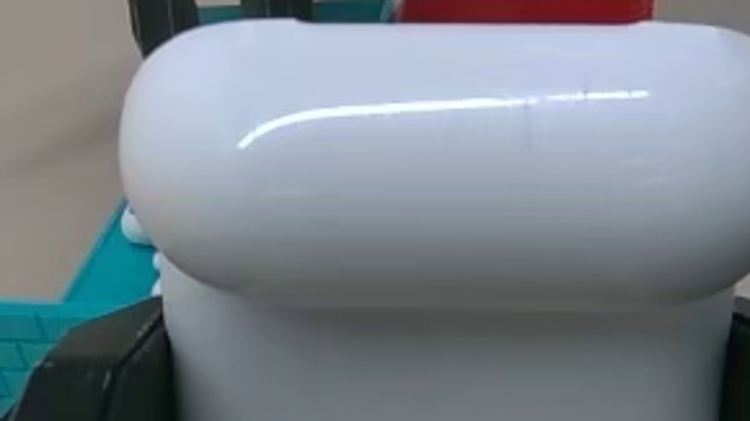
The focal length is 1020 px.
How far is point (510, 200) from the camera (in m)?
0.07
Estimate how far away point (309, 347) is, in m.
0.08
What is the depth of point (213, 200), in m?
0.07
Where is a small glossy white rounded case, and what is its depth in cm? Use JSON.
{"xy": [456, 249], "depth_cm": 7.0}
